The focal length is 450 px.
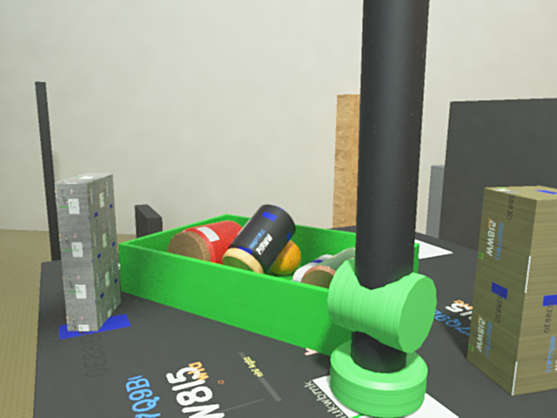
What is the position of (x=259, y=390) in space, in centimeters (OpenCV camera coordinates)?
(-1.8, 17.9, 44.2)

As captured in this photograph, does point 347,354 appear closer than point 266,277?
Yes

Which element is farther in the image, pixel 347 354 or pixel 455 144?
pixel 455 144

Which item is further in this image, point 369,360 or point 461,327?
point 461,327

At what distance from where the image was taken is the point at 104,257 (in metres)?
0.581

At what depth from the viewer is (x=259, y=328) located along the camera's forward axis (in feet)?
1.823

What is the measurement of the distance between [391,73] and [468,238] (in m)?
0.948

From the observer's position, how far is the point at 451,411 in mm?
413

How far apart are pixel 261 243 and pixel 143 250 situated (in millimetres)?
171

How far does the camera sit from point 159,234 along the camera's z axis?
733 millimetres

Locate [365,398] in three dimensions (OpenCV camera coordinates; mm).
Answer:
(78, 168, 399)

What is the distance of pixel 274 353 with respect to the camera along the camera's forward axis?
1.681ft

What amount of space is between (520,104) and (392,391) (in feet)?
2.877

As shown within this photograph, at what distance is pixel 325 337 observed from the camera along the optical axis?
1.663ft

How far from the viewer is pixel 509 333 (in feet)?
1.431

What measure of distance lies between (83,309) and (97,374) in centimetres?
11.1

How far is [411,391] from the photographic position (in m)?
0.399
